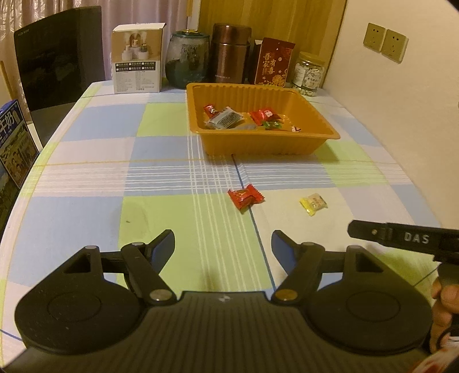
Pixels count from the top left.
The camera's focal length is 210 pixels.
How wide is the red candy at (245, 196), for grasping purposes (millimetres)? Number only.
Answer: 28
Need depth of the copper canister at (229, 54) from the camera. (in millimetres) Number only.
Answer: 514
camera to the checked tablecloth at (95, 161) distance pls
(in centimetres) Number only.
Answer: 31.8
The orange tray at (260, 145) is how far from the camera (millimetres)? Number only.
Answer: 353
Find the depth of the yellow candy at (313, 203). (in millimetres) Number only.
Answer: 299
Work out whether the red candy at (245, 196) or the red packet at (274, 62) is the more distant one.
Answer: red packet
